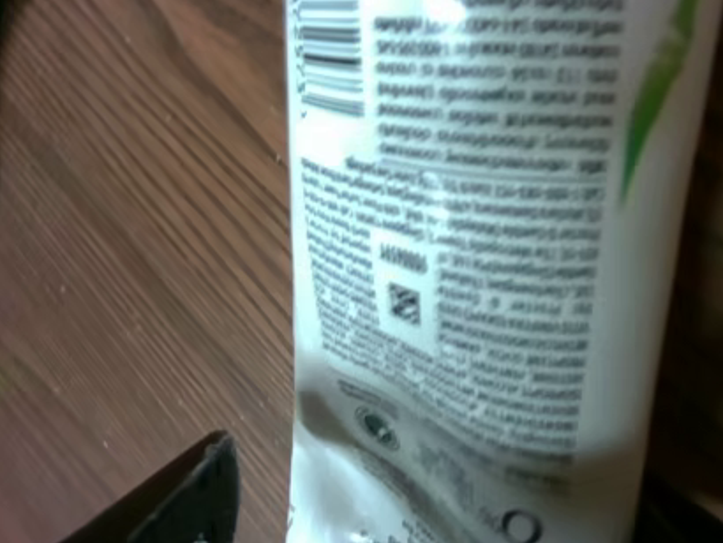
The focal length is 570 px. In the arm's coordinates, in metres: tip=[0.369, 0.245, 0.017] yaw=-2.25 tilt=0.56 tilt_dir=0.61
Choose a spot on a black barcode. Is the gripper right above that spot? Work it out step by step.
Black barcode: at (332, 69)
Going straight down, the gripper lands at: (402, 464)
Offset right in the picture ≈ 0.002 m
Offset up in the picture ≈ 0.062 m
Picture right, in the arm's axes = (cos(yaw), sin(yaw)) = (cos(-2.25), sin(-2.25)) = (-0.628, -0.778)
Picture up, in the arm's axes = (-sin(yaw), cos(yaw)) = (0.778, -0.628)
Move = offset right × picture right + offset up × picture up = 0.002 × (-0.628, -0.778) + 0.062 × (0.778, -0.628) = (0.047, -0.040) m
Target = tip + move = (0.369, 0.245) + (0.047, -0.040) = (0.416, 0.205) m
Length of the move = √(0.047² + (-0.040)²) = 0.062 m
Lined up (within 0.02 m)? 0.062 ≥ 0.02, so no
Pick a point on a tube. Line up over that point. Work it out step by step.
Tube: at (501, 57)
Going straight down, the gripper lands at: (402, 464)
Offset right in the picture ≈ 0.022 m
Offset up in the picture ≈ 0.063 m
Picture right, in the arm's axes = (cos(yaw), sin(yaw)) = (cos(-2.25), sin(-2.25)) = (-0.628, -0.778)
Picture up, in the arm's axes = (-sin(yaw), cos(yaw)) = (0.778, -0.628)
Move = offset right × picture right + offset up × picture up = 0.022 × (-0.628, -0.778) + 0.063 × (0.778, -0.628) = (0.035, -0.057) m
Target = tip + move = (0.369, 0.245) + (0.035, -0.057) = (0.404, 0.188) m
Length of the move = √(0.035² + (-0.057)²) = 0.067 m
Already lined up (within 0.02 m)? 0.067 ≥ 0.02, so no
